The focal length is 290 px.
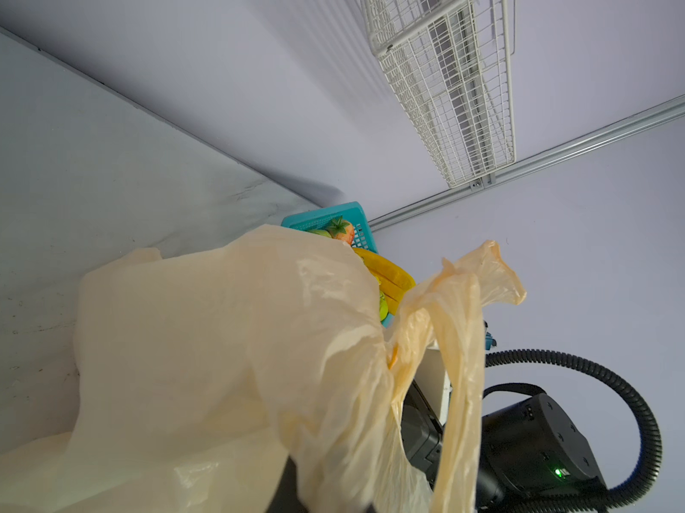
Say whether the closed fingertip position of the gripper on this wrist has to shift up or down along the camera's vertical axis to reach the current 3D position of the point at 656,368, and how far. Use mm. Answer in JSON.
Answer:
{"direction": "down", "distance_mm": 161}

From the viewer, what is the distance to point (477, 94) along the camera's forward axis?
0.472m

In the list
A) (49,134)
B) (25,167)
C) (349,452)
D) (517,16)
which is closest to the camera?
(349,452)

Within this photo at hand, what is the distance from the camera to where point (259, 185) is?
54.9 cm

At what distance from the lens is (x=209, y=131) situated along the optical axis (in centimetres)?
45.9

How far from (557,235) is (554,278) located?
10.0 centimetres

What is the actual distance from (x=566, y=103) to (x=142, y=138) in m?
0.742

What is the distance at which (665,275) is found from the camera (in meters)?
0.638

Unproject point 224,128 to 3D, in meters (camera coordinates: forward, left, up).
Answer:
(0.460, 0.195, 0.197)

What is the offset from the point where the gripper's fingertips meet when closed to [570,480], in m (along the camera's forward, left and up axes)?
(0.134, -0.175, -0.106)

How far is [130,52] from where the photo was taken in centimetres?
32.2

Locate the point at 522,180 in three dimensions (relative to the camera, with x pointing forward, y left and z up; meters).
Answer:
(0.782, -0.466, 0.186)

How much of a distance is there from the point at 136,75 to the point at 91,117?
8.0cm

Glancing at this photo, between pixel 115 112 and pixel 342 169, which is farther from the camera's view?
pixel 342 169

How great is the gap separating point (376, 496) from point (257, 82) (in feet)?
1.491

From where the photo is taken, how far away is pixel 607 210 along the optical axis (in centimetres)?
69.5

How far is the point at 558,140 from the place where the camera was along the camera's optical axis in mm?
708

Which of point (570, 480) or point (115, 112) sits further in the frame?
point (115, 112)

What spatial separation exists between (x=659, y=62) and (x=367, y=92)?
0.513 m

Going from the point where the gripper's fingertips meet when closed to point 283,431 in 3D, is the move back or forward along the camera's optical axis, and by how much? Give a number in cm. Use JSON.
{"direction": "back", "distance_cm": 2.2}

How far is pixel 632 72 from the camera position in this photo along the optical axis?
0.539 metres

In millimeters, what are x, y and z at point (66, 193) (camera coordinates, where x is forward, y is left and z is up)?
(273, 280, 60)

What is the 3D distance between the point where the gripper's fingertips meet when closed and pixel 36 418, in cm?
28.0

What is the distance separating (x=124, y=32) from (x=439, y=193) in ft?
2.533

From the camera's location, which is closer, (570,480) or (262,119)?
(570,480)

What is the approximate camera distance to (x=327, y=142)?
55.4 centimetres

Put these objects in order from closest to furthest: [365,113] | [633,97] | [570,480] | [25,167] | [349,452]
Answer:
[349,452], [570,480], [25,167], [365,113], [633,97]
